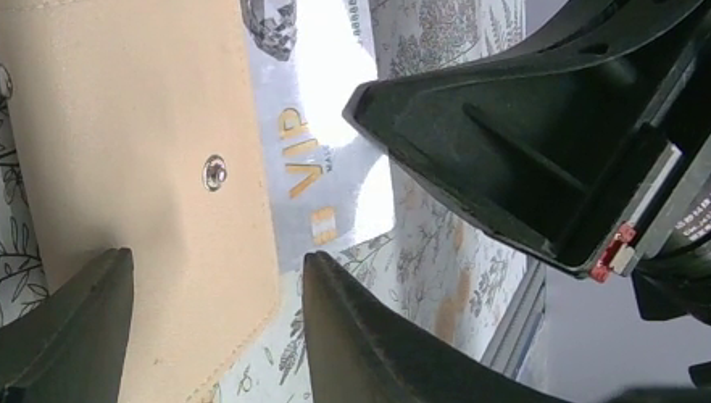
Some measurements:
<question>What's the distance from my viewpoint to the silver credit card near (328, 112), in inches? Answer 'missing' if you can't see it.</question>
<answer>8.4 inches</answer>
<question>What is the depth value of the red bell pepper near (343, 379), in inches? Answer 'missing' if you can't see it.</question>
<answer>missing</answer>
